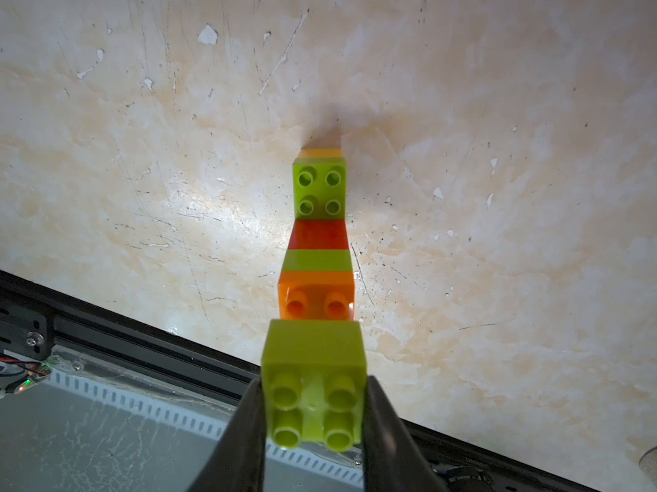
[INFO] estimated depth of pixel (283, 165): 214 mm
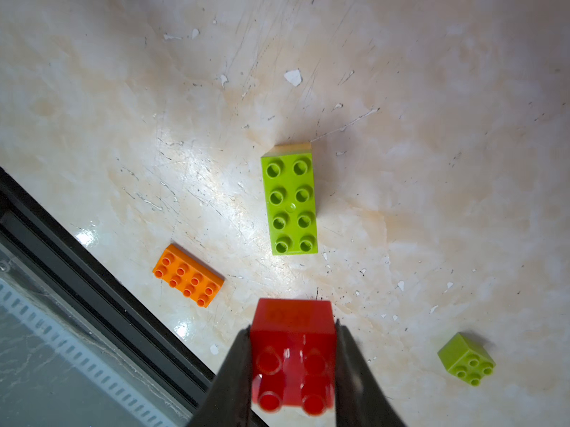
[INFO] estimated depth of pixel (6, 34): 193 mm
